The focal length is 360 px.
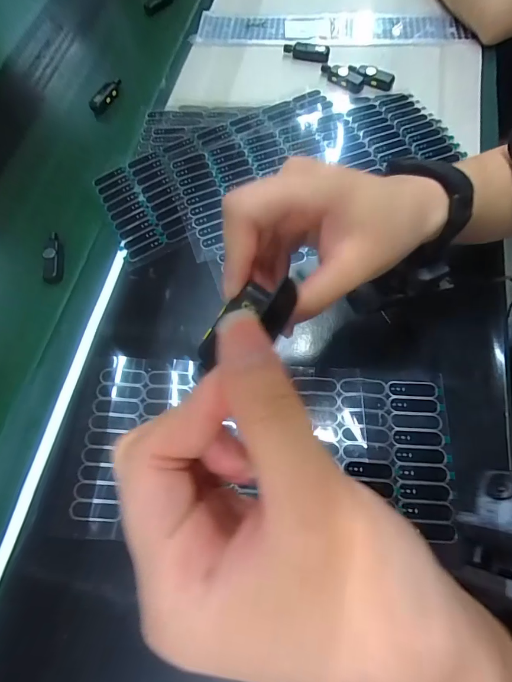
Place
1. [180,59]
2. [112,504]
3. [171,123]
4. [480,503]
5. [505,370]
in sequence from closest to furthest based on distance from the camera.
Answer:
[480,503]
[112,504]
[505,370]
[171,123]
[180,59]

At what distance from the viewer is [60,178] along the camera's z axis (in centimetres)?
87.0

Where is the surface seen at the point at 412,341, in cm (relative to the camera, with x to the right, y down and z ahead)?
(14.2, 0.1, 32.6)

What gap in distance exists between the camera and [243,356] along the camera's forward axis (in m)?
0.09

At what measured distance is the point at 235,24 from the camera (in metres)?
0.50

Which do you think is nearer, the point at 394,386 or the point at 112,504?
the point at 112,504

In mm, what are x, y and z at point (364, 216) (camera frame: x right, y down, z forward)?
(47, -54, 155)

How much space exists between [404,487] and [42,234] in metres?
1.03

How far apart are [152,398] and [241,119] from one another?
332 mm

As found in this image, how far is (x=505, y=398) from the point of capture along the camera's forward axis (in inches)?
11.58

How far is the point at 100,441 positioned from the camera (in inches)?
11.44

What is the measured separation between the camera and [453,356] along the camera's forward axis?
32.3 centimetres

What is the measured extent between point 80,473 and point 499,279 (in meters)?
0.40

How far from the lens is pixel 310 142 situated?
0.40 m

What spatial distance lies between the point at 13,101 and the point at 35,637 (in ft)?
3.04

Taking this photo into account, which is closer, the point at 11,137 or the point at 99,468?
the point at 99,468

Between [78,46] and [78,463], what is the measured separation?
1292mm

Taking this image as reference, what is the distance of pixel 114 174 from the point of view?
1.297 feet

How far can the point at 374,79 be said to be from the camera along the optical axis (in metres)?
0.43

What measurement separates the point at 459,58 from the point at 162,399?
56.4 cm

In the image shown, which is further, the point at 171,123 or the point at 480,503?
the point at 171,123

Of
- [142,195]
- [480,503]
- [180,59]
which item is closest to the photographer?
[480,503]

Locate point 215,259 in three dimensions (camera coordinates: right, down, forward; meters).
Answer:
(-0.040, -0.081, 0.358)
